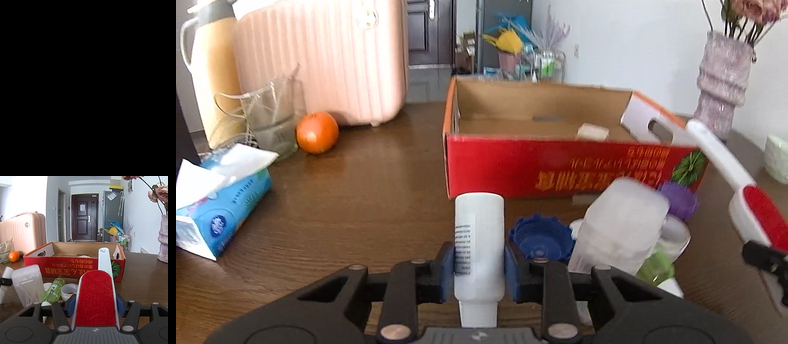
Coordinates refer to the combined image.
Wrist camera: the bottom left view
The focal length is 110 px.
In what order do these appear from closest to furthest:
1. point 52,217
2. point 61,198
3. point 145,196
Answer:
point 145,196, point 52,217, point 61,198

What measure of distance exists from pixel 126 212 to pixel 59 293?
2.61 meters

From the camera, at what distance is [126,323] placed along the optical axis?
56 mm

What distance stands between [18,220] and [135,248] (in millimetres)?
1640

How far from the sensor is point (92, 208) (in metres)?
4.28

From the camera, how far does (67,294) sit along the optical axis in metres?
0.22

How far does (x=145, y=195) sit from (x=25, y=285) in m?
1.59

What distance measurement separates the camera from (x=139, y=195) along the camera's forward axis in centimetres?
134.3

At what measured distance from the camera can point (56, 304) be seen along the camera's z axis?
0.09m

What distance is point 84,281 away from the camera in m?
0.14

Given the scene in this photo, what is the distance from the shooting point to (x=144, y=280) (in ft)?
0.98

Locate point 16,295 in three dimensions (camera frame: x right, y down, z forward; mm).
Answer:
(-185, 90, 245)

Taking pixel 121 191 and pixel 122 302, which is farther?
pixel 121 191

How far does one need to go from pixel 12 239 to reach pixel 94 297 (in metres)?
0.60

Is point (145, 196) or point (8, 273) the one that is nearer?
point (8, 273)

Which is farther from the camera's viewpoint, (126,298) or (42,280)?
(42,280)

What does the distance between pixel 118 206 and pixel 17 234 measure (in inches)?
108.72

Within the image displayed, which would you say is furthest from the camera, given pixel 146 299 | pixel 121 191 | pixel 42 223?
pixel 121 191

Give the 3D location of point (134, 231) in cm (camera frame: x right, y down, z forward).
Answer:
(85.1, -50.6, 170.1)

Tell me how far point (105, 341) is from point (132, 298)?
21.7cm

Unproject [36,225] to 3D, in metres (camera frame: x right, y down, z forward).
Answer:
(-0.244, -0.179, 0.506)

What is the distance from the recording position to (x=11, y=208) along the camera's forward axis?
2497 millimetres

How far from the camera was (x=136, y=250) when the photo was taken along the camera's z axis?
157.4 centimetres
